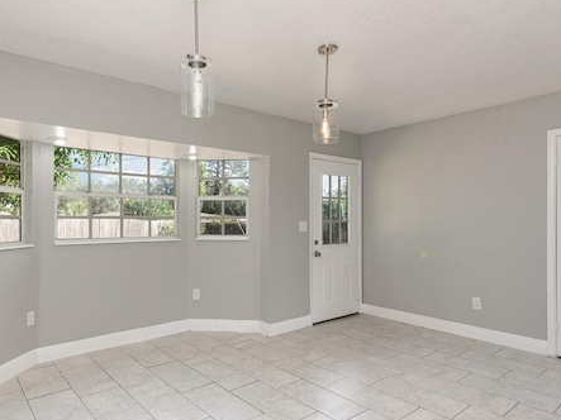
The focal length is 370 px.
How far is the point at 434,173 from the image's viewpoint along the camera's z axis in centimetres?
476

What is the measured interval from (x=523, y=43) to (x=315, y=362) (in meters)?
2.98

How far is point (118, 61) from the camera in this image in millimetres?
2807

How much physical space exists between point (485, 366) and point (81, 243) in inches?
155

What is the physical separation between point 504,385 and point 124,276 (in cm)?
354

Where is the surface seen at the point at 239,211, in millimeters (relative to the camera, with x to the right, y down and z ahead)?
(-502, 25, 4450)

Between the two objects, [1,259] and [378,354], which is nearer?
[1,259]

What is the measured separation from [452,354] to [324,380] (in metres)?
1.49

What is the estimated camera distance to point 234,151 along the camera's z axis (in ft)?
13.1

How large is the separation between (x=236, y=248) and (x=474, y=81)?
9.34 feet

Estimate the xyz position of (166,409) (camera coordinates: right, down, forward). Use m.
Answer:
(-0.80, 1.40, 2.49)

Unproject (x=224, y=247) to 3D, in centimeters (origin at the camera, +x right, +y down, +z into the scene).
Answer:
(-67, 44, 434)

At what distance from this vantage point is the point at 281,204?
4401 millimetres

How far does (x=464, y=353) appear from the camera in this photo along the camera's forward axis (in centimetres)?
385

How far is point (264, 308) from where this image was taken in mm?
4286

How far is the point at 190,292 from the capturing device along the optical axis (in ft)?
14.1

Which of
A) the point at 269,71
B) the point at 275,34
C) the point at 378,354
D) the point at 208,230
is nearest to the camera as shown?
the point at 275,34

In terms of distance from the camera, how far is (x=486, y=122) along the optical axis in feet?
14.2

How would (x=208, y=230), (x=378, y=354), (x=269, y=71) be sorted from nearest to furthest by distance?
(x=269, y=71) < (x=378, y=354) < (x=208, y=230)

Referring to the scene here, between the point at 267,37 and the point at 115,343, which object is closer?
the point at 267,37

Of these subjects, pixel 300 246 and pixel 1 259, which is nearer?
pixel 1 259

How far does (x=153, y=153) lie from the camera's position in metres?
3.87

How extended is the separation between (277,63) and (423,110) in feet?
7.02
